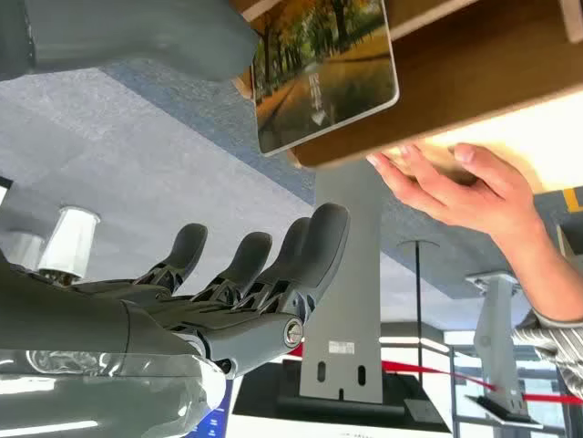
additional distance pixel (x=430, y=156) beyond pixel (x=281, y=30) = 244 mm
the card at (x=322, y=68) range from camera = 127 mm
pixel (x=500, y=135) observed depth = 334 mm
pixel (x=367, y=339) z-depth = 1043 mm
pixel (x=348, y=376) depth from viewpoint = 987 mm
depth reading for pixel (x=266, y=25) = 143 mm
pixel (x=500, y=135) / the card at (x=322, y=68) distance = 268 mm
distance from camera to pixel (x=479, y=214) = 383 mm
